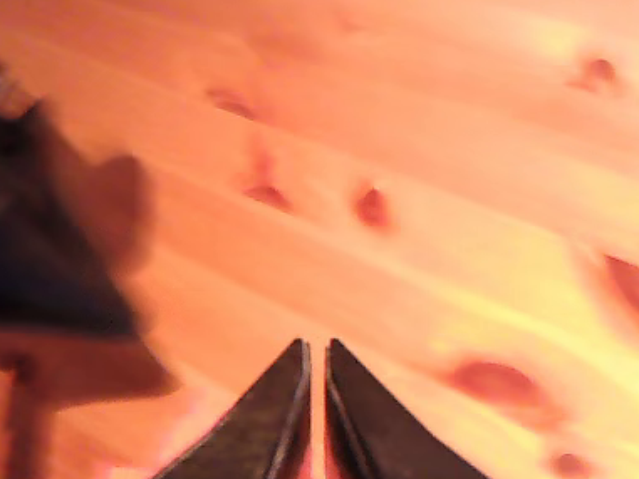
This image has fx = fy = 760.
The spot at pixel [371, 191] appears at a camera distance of 384 mm.
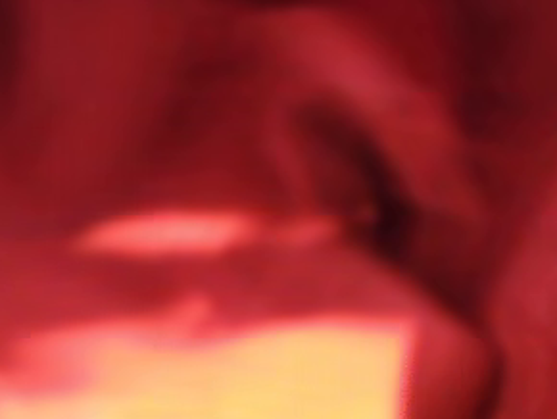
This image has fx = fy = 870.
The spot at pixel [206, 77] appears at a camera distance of 150 mm.
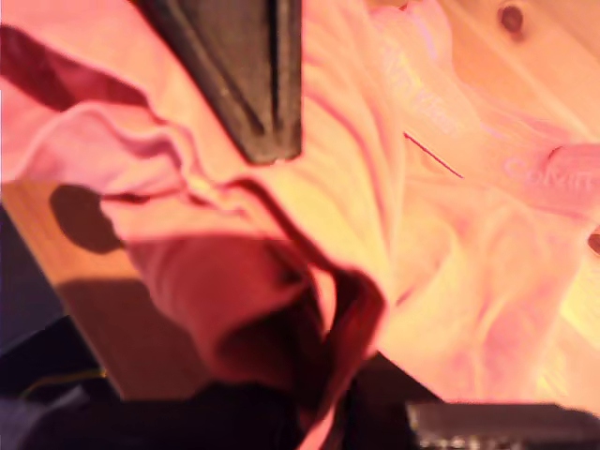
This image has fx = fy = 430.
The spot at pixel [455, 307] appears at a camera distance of 191 mm.
